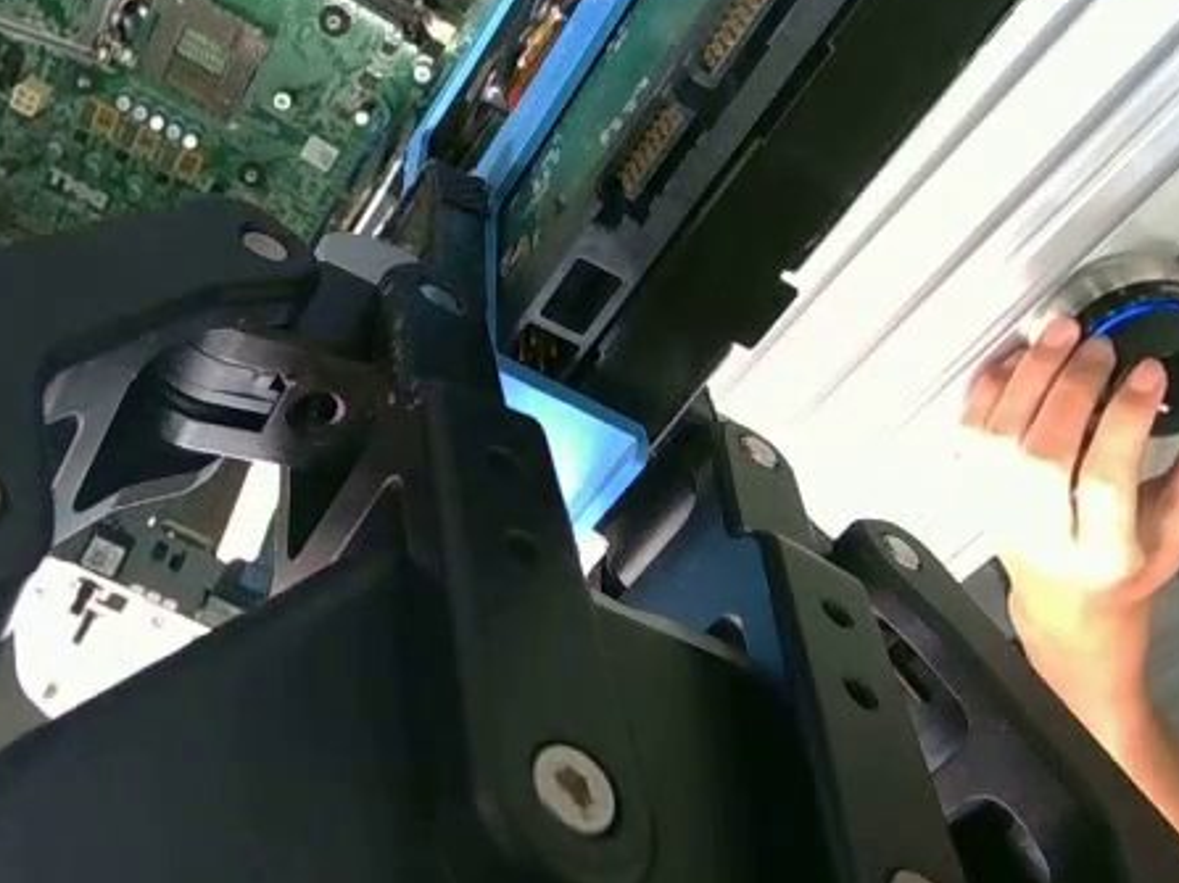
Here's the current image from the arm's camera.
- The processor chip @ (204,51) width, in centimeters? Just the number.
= 4.0
